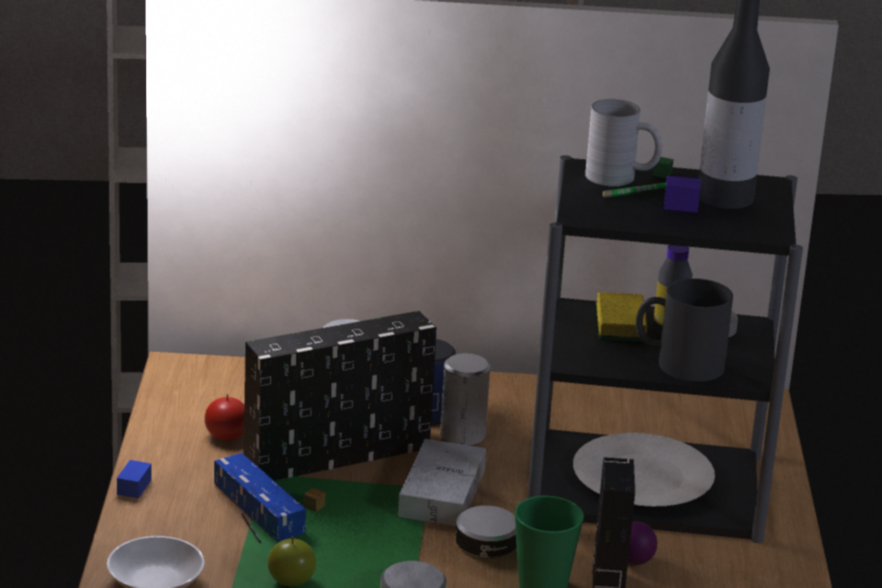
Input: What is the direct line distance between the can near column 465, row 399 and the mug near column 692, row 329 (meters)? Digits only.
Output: 0.41
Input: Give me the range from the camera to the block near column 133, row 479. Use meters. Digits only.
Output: 3.16
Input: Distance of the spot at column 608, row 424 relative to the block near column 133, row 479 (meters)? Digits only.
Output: 0.72
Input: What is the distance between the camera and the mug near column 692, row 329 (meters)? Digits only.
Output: 3.04
